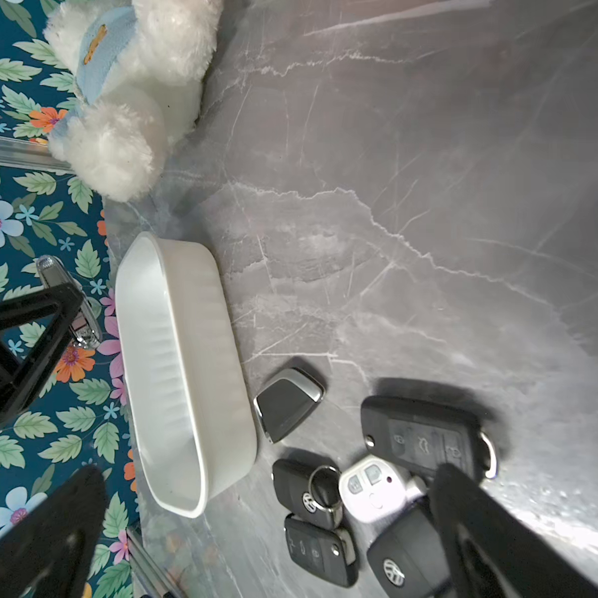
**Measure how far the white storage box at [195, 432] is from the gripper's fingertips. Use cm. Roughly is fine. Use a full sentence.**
The white storage box is located 18 cm from the end effector's fingertips.

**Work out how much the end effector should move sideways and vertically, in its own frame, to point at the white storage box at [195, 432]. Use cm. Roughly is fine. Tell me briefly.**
The gripper should go 5 cm left and 12 cm down.

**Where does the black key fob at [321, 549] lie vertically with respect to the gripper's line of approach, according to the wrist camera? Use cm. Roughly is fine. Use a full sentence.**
In the end effector frame, the vertical misalignment between the approach axis and the black key fob at [321, 549] is 17 cm down.

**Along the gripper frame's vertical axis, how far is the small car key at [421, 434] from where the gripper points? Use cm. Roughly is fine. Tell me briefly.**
Move 5 cm down.

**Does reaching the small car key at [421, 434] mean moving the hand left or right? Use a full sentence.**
With the gripper as reference, the small car key at [421, 434] sits to the right.

